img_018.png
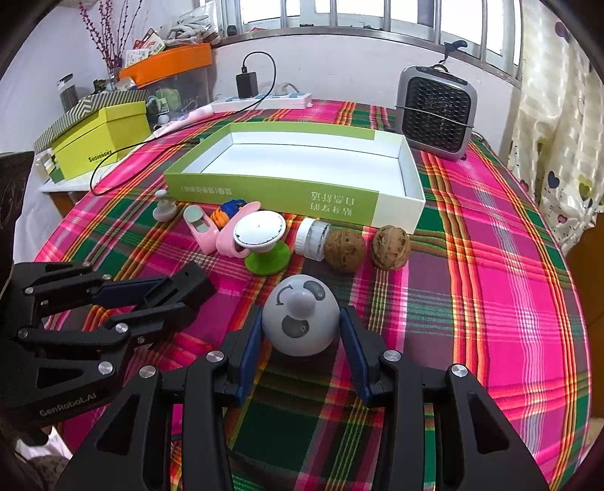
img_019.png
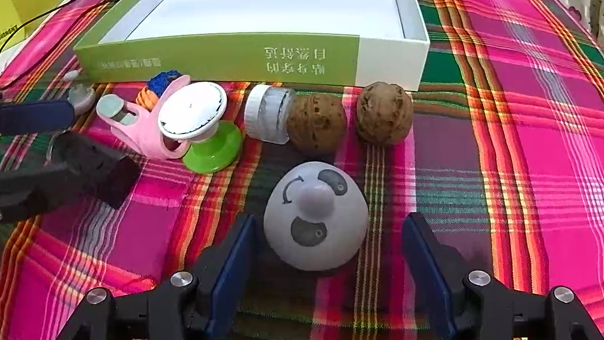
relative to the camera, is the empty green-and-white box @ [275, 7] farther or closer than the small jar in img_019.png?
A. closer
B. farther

B. farther

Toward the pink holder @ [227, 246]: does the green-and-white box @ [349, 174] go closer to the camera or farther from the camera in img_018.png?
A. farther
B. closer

B. closer

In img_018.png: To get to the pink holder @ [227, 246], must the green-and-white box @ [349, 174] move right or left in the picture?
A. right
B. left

B. left

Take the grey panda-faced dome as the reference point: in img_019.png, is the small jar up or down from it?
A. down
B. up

B. up

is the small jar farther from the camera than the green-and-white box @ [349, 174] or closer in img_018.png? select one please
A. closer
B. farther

A. closer

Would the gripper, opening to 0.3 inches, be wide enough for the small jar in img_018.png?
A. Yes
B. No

B. No

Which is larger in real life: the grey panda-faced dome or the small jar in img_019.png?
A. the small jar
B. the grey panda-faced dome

B. the grey panda-faced dome

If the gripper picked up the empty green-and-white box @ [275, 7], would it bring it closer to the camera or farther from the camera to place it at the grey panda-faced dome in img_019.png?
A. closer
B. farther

A. closer

